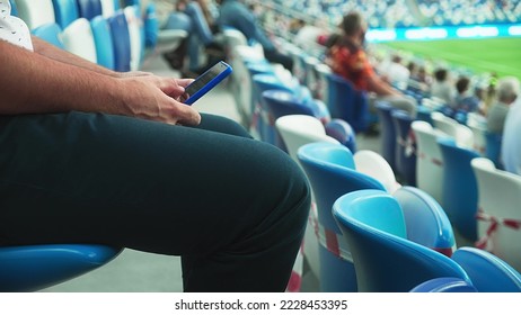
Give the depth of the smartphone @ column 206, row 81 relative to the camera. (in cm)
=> 271.2 cm
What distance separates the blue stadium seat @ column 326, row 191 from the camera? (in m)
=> 3.001 m
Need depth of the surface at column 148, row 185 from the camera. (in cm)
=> 242.7 cm
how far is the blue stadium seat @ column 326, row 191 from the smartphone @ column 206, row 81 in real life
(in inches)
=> 19.4 in
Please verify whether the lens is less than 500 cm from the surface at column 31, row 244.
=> yep
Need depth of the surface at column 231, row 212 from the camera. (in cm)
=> 244.4 cm
